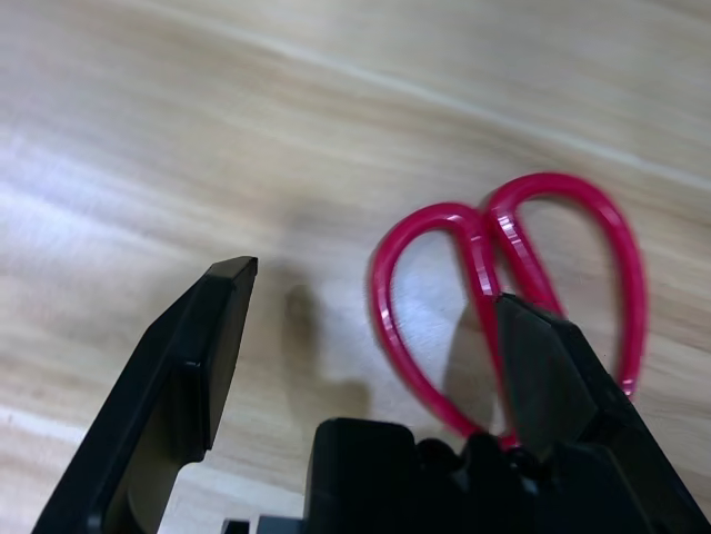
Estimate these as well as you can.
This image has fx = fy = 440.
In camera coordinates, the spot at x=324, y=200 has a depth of 139 mm.
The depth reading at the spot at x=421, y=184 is 140 mm.
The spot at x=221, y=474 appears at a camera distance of 128 mm.
